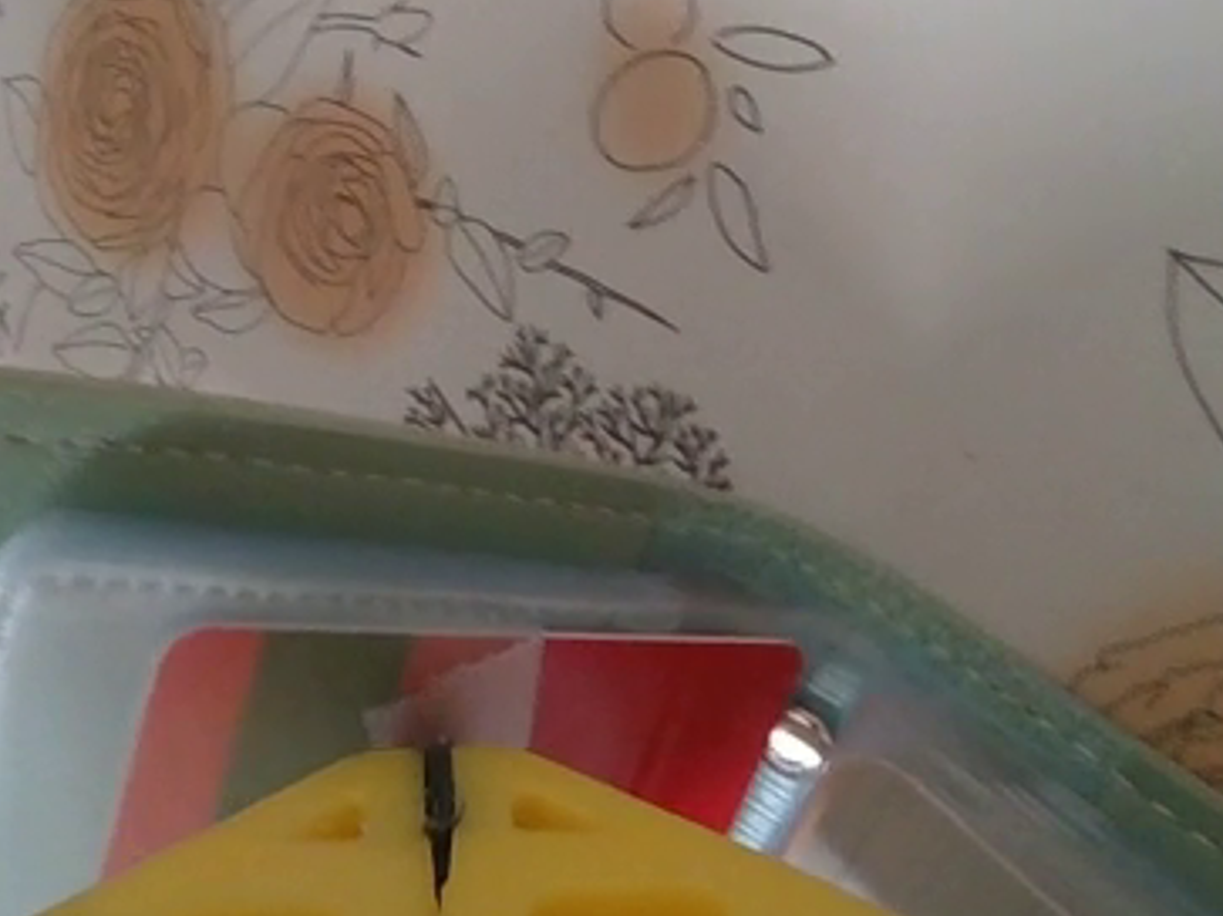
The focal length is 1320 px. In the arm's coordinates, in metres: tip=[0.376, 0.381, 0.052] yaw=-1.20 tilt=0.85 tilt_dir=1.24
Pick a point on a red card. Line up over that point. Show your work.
Red card: at (628, 722)
Spot straight below the gripper: (559, 771)
Error right in the picture: about 0.005 m
Error up in the picture: about 0.005 m
Picture right, in the arm's axes = (cos(yaw), sin(yaw)) = (cos(-1.20), sin(-1.20)) = (0.362, -0.932)
Picture up, in the arm's axes = (-sin(yaw), cos(yaw)) = (0.932, 0.362)
Move = error right * picture right + error up * picture up = 0.005 * (0.362, -0.932) + 0.005 * (0.932, 0.362) = (0.006, -0.003) m
Goal = tip + move = (0.376, 0.381) + (0.006, -0.003) = (0.382, 0.378) m
Length of the move = sqrt(0.006^2 + (-0.003)^2) = 0.007 m
Lined up already (within 0.02 m)? 0.007 < 0.02, so yes
